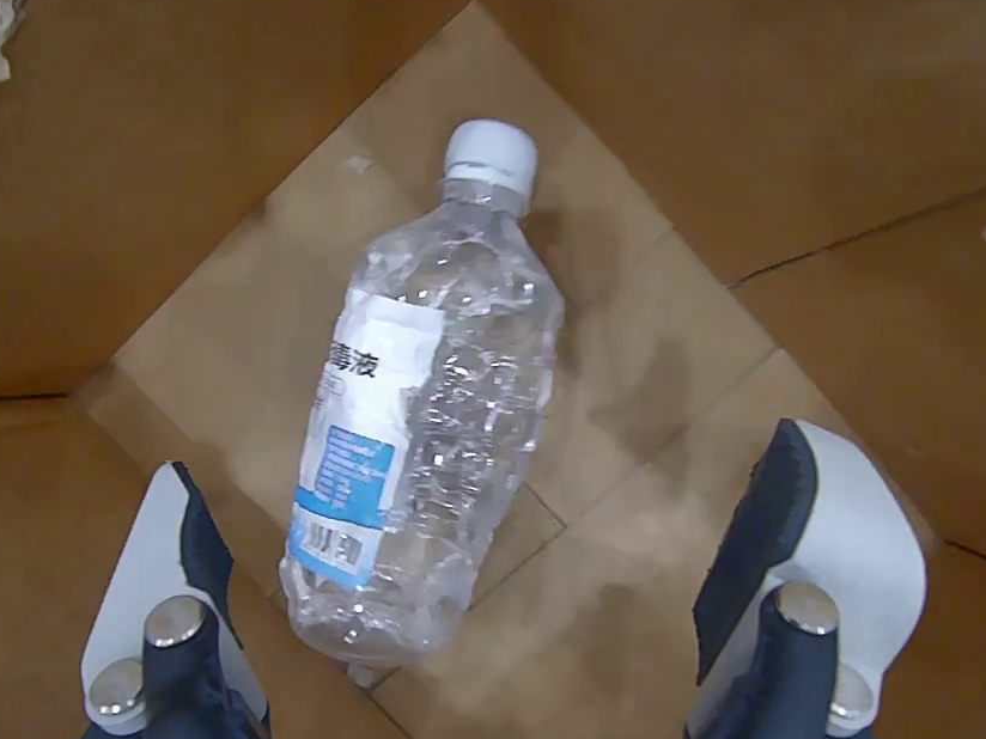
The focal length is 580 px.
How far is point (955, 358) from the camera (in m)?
0.142
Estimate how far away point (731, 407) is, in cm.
23.5
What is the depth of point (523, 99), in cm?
22.3
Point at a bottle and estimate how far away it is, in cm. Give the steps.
Pixel: (437, 376)
Endpoints: (361, 665), (504, 123)
Size in pixels = √((504 - 361)² + (665 - 123)²) = 561 px
Real size ≈ 18.5 cm
Depth = focal length · real size / size in pixels = 580 · 18.5 / 561 = 19.1 cm
